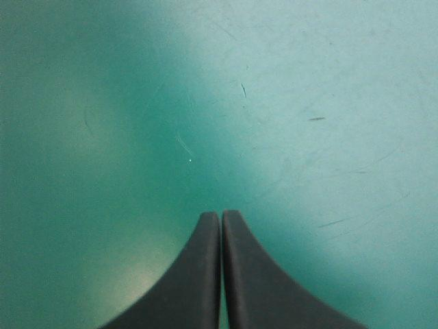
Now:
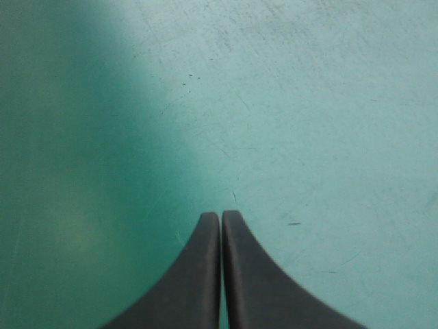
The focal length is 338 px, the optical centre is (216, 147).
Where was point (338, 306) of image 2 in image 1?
[367, 209]
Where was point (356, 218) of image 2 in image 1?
[394, 107]
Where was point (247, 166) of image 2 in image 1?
[258, 51]
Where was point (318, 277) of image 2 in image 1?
[344, 179]
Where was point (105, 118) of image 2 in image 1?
out of view
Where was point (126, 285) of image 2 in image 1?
[126, 194]
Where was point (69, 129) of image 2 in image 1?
[35, 15]
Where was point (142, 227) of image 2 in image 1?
[137, 131]
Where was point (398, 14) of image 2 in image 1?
out of view
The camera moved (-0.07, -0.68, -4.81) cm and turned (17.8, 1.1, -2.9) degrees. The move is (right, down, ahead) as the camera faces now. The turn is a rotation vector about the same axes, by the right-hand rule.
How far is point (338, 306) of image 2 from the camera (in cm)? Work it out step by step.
In image 1: (367, 209)
Lens distortion: small
With the camera's turn undone = (367, 209) rotated by (-17.8, -1.1, 2.9) degrees = (370, 336)
Parallax in x = 370 - 338 = 32 px
Pixels from centre = 370 - 216 = 154 px
Depth = (focal length × move right - pixels from centre × move ahead) / parallax = (338 × (-0.07) - 154 × (-4.81)) / 32 = (-23.66 - (-740.74)) / 32 = 717.08 / 32 = 22.4 cm
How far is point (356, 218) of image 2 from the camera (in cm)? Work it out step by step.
In image 1: (394, 107)
Lens distortion: small
With the camera's turn undone = (394, 107) rotated by (-17.8, -1.1, 2.9) degrees = (388, 222)
Parallax in x = 388 - 356 = 32 px
Pixels from centre = 388 - 216 = 172 px
Depth = (focal length × move right - pixels from centre × move ahead) / parallax = (338 × (-0.07) - 172 × (-4.81)) / 32 = (-23.66 - (-827.32)) / 32 = 803.66 / 32 = 25.1 cm
